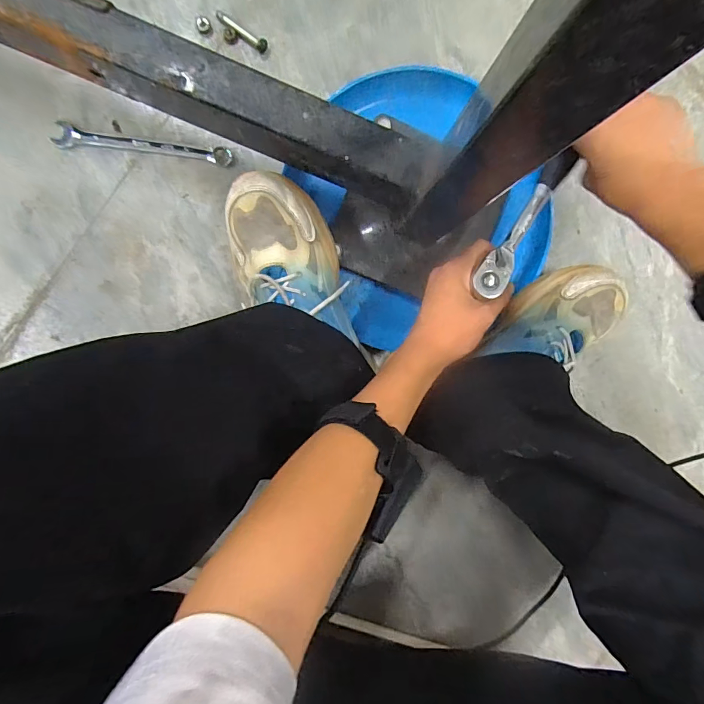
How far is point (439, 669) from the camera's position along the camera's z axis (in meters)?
0.359

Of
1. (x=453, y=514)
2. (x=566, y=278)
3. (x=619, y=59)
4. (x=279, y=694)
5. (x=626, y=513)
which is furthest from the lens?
(x=453, y=514)

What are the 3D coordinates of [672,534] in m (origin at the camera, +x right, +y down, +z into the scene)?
(0.227, 0.129, 0.293)

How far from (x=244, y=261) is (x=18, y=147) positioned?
0.281m

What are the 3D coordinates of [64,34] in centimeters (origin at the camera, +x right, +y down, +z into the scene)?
(-21.7, -23.9, 31.2)

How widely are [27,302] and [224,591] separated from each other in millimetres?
429

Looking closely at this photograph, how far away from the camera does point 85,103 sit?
443 millimetres

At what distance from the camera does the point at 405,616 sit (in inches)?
19.70

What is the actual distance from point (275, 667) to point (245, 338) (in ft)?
0.625

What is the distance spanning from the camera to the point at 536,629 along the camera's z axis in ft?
1.707

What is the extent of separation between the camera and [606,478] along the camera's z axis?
1.034ft

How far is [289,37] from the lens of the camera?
1.491ft

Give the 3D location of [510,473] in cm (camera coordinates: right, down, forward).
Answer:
(13.3, 10.2, 34.7)

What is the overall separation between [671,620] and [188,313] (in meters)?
0.488

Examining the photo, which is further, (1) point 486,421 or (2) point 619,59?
(1) point 486,421

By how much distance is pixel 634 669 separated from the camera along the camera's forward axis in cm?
30.3

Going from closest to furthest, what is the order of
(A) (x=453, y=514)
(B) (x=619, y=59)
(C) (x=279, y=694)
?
(B) (x=619, y=59) < (C) (x=279, y=694) < (A) (x=453, y=514)

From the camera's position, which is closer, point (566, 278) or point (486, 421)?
point (486, 421)

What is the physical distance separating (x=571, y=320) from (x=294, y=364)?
27.4 centimetres

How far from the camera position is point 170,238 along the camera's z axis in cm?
45.4

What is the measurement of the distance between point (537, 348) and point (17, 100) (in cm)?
58.7

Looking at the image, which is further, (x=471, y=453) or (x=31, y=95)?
(x=31, y=95)

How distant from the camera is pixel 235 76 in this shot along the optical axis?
0.321m
